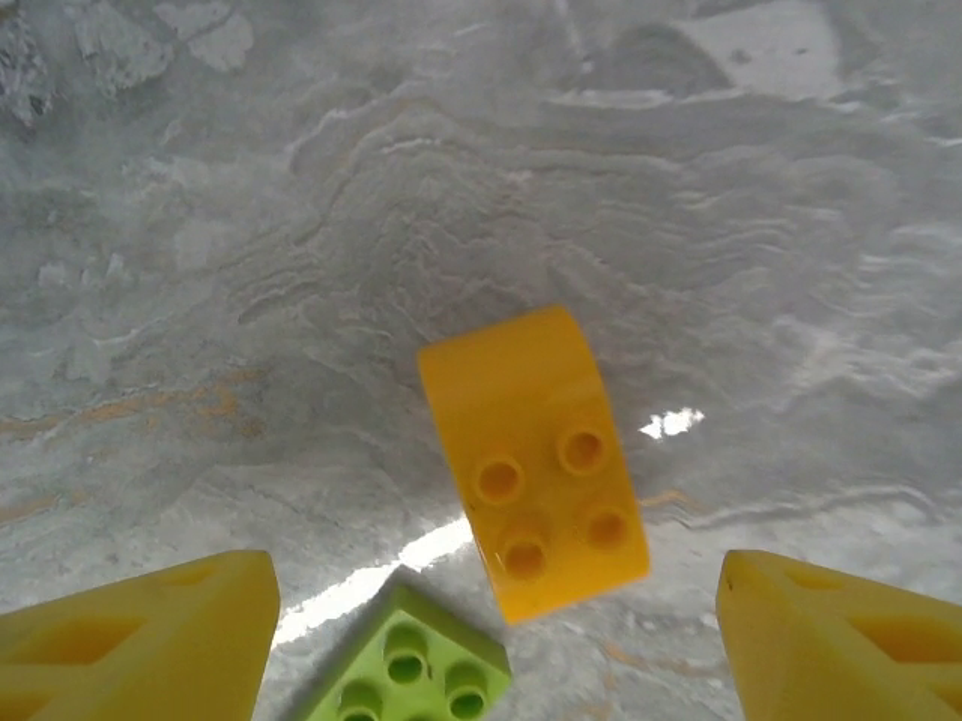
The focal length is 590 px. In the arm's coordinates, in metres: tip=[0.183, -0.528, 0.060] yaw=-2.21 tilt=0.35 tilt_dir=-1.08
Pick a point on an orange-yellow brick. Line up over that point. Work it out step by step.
Orange-yellow brick: pixel (516, 389)
Going straight down, the gripper lands at: (482, 537)
Gap right in the picture: about 0.007 m
Gap up in the picture: about 0.028 m
Picture right, in the arm's axes = (cos(yaw), sin(yaw)) = (cos(-2.21), sin(-2.21)) = (-0.597, -0.803)
Picture up, in the arm's axes = (-sin(yaw), cos(yaw)) = (0.803, -0.597)
Move = gap right * picture right + gap up * picture up = 0.007 * (-0.597, -0.803) + 0.028 * (0.803, -0.597) = (0.018, -0.022) m
New position = tip + move = (0.183, -0.528) + (0.018, -0.022) = (0.201, -0.550) m
Distance to move = sqrt(0.018^2 + (-0.022)^2) = 0.028 m
Lined up before moving (within 0.02 m)? 0.028 >= 0.02, so no
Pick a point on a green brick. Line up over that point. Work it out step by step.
Green brick: pixel (418, 664)
Going straight down, the gripper lands at: (482, 537)
Gap right in the picture: about -0.012 m
Gap up in the picture: about -0.033 m
Picture right, in the arm's axes = (cos(yaw), sin(yaw)) = (cos(-2.21), sin(-2.21)) = (-0.597, -0.803)
Picture up, in the arm's axes = (-sin(yaw), cos(yaw)) = (0.803, -0.597)
Move = gap right * picture right + gap up * picture up = -0.012 * (-0.597, -0.803) + (-0.033) * (0.803, -0.597) = (-0.019, 0.029) m
New position = tip + move = (0.183, -0.528) + (-0.019, 0.029) = (0.164, -0.499) m
Distance to move = sqrt((-0.019)^2 + 0.029^2) = 0.035 m
Lined up before moving (within 0.02 m)? 0.035 >= 0.02, so no
